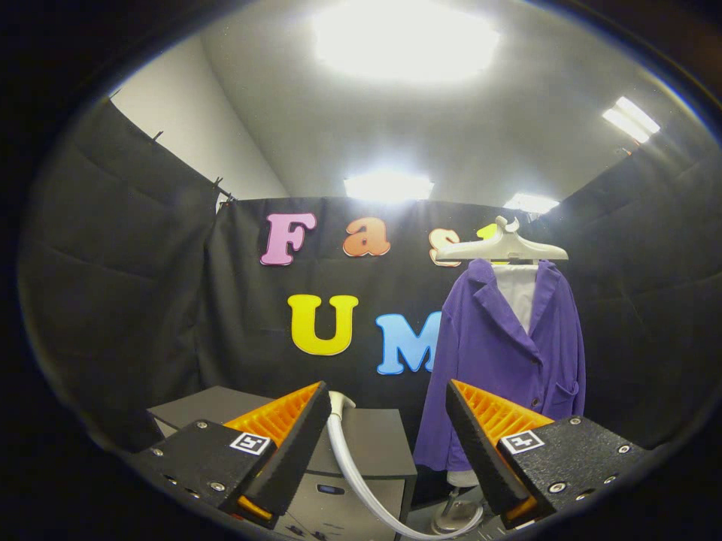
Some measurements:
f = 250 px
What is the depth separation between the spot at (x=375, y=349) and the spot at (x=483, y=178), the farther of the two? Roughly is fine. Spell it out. One thousand five hundred sixty-five millimetres.
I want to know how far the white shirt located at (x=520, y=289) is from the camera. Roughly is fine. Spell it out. Four hundred eighty-eight millimetres.
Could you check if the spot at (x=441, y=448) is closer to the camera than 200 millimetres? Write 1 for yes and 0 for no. 0
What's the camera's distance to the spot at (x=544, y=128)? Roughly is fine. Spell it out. One thousand four hundred thirty-six millimetres.
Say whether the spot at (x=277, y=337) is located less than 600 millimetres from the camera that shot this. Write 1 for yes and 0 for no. 0
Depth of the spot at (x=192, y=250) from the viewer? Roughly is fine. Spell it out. Nine hundred forty-three millimetres.
